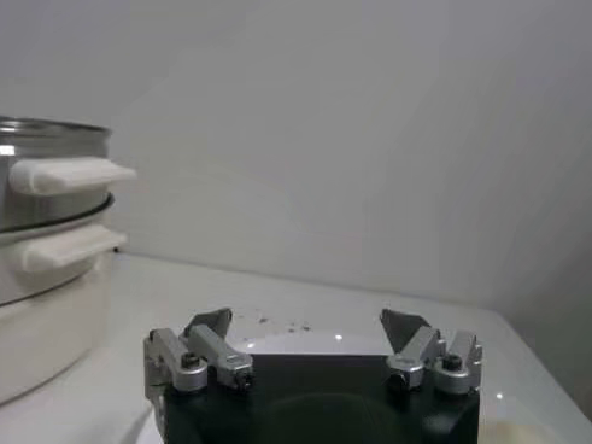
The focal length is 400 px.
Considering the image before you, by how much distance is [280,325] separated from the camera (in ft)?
1.638

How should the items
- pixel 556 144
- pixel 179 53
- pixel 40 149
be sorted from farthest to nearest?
1. pixel 179 53
2. pixel 556 144
3. pixel 40 149

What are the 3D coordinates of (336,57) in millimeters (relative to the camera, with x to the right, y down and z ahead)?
(57, -230, 552)

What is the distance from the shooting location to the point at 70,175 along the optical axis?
279 millimetres

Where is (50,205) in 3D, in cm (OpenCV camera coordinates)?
(-19.1, -1.3, 30.0)

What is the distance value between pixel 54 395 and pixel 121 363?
0.063 m

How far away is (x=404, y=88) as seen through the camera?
0.544 meters

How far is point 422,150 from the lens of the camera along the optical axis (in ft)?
1.829

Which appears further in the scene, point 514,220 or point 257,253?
point 257,253

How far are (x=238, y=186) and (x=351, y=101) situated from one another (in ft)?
0.698

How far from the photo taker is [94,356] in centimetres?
39.4

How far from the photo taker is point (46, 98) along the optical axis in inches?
25.49

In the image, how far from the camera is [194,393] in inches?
5.62

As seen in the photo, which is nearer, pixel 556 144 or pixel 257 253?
pixel 556 144

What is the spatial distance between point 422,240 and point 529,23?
0.310 meters

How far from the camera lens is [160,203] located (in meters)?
0.651

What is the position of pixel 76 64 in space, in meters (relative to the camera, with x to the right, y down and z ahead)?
(-0.355, -0.254, 0.627)

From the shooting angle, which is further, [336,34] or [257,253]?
[257,253]

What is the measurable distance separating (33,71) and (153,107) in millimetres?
222

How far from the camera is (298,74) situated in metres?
0.567

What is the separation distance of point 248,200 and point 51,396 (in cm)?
36.9

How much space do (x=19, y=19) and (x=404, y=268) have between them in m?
0.731

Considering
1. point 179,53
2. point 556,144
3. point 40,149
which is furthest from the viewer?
point 179,53
